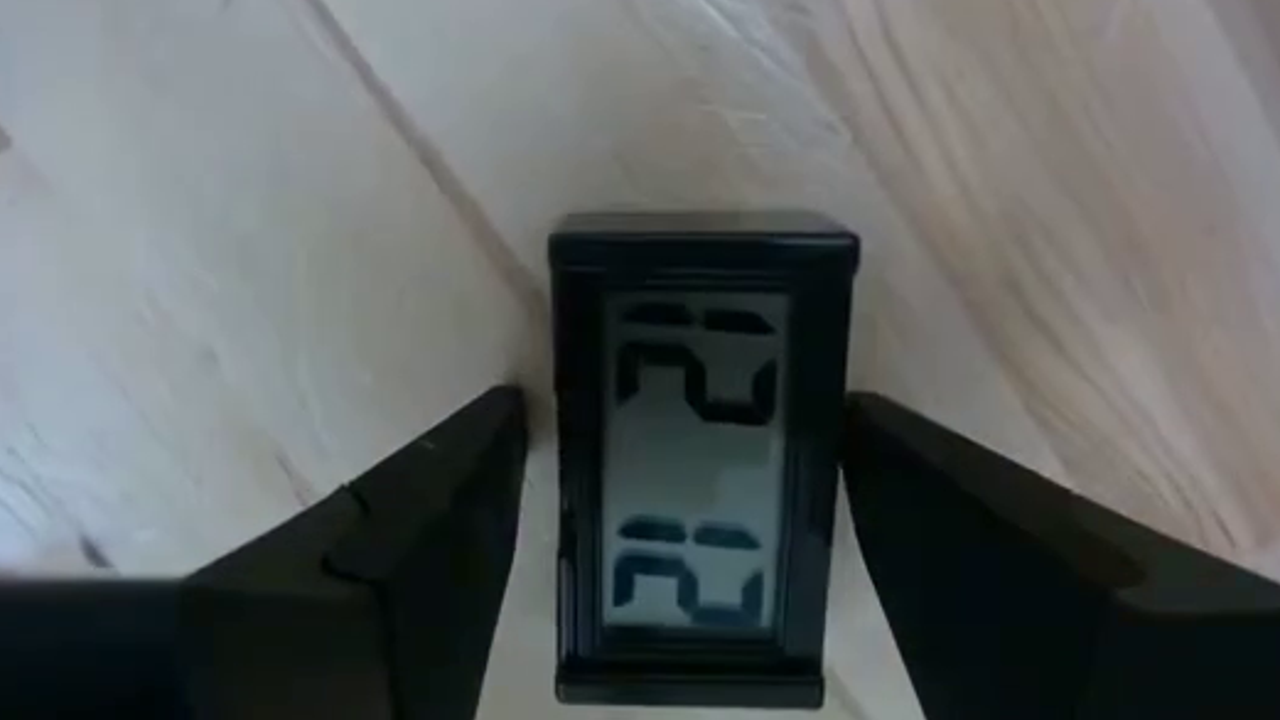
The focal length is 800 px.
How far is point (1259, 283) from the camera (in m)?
0.101
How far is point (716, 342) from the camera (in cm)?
9.6
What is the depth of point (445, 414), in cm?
10.7
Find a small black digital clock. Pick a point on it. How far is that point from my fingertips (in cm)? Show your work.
Where the fingertips would meet: at (686, 425), depth: about 10.9 cm
Small black digital clock: at (706, 453), depth: about 10.0 cm
Ahead = object depth - fingertip depth = 10.0 - 10.9 = -0.9 cm
Right of the fingertips: about 0.2 cm
Down from the fingertips: about 0.2 cm
Straight-line distance = sqrt(ahead^2 + right^2 + down^2) = sqrt((-0.9)^2 + 0.2^2 + 0.2^2) = 0.9 cm
